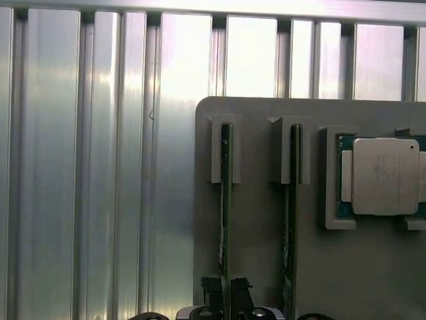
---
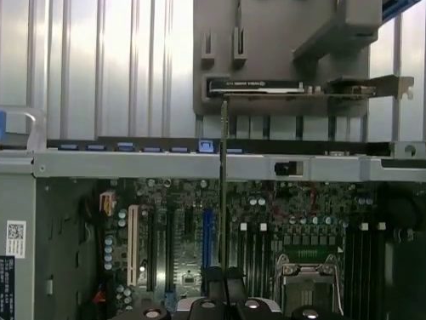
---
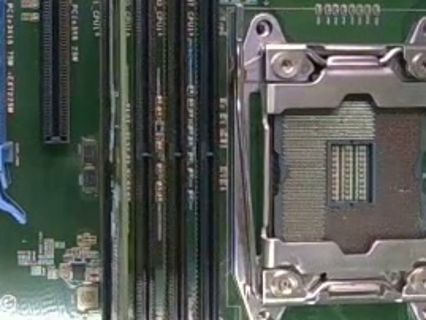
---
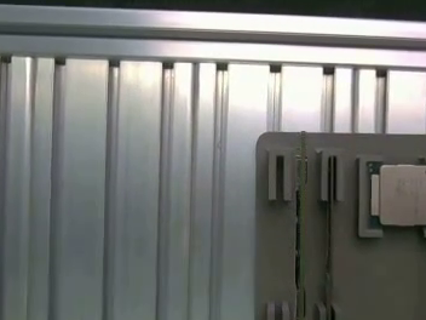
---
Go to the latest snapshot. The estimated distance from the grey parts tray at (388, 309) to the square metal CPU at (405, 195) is nine centimetres.
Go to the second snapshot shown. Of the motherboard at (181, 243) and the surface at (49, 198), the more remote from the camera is the motherboard at (181, 243).
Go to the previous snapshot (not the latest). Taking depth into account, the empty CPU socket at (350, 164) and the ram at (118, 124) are eight centimetres apart.
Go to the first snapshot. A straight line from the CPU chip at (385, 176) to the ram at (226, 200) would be nine centimetres long.
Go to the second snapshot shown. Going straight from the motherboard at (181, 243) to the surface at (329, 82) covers twenty-five centimetres.
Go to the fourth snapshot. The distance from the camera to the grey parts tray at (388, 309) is thirty-three centimetres.
